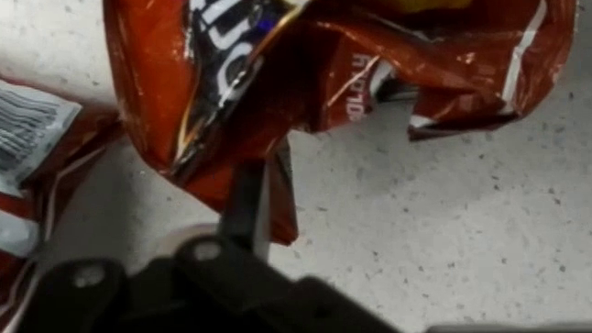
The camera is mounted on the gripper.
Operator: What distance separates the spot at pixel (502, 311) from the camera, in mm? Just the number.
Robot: 255
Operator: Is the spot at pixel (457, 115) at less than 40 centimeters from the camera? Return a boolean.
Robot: True
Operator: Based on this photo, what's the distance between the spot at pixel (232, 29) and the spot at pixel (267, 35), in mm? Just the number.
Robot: 12
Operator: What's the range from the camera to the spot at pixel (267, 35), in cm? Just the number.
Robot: 17.0
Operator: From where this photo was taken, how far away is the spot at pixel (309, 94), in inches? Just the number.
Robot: 7.5
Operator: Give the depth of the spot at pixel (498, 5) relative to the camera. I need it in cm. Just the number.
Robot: 17.7
